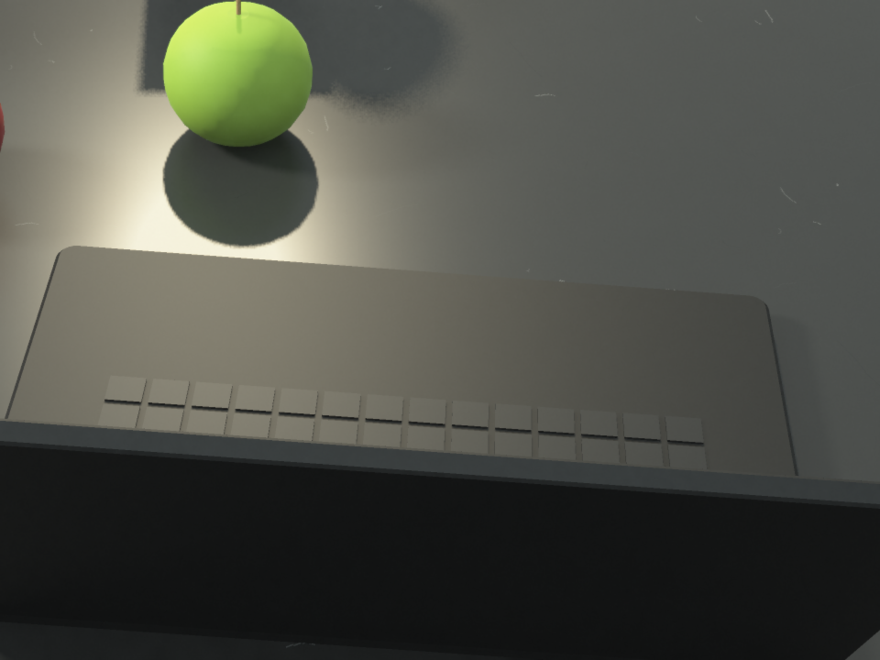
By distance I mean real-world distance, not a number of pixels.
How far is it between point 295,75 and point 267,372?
19.8cm

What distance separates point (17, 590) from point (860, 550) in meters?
0.306

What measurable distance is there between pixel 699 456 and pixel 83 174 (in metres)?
0.362

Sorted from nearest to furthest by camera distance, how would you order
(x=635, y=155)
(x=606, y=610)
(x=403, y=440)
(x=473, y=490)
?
(x=473, y=490) < (x=606, y=610) < (x=403, y=440) < (x=635, y=155)

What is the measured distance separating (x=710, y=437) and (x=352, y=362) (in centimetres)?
16.4

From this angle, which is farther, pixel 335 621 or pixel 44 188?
pixel 44 188

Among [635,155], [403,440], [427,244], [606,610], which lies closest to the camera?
[606,610]

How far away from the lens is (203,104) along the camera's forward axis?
95.3 cm

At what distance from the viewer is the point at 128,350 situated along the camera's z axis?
838 mm

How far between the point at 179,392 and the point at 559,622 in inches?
8.88

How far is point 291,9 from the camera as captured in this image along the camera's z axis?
111.2 cm

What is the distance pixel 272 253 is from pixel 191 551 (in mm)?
326

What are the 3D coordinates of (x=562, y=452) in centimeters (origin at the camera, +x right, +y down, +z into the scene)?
(5.3, 5.3, 80.5)

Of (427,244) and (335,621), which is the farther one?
(427,244)

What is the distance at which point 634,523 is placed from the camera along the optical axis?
1.828 feet

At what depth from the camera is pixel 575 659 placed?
0.726m

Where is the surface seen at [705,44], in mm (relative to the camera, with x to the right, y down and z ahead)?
(159, -171, 1115)

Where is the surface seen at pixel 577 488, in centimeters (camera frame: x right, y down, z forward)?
(3.9, 4.5, 52.8)

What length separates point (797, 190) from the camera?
3.281 ft

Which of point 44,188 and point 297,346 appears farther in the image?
point 44,188

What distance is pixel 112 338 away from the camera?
84.4 cm

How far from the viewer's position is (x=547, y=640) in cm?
70.4

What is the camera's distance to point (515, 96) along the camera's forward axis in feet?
3.457
